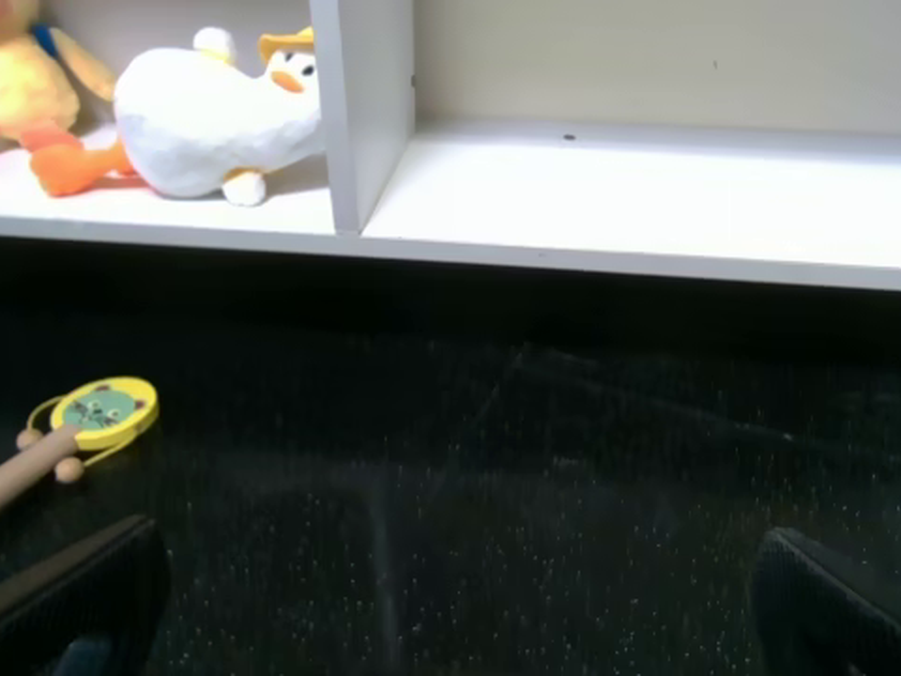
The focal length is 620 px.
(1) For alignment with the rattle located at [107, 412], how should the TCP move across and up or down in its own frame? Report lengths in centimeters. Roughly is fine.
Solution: left 19 centimeters, down 11 centimeters
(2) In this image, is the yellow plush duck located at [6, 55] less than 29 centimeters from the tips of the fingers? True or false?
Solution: false
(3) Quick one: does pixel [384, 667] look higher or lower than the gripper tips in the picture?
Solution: lower
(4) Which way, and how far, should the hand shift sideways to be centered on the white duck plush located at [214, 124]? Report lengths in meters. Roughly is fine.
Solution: left 0.13 meters
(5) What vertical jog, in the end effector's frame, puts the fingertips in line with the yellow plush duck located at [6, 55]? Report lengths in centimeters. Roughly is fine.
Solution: up 5 centimeters
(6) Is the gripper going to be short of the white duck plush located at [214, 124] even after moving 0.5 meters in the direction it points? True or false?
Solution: false
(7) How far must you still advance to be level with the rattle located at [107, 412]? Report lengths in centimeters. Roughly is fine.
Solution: 19 centimeters
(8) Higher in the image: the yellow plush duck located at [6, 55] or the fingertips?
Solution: the yellow plush duck located at [6, 55]
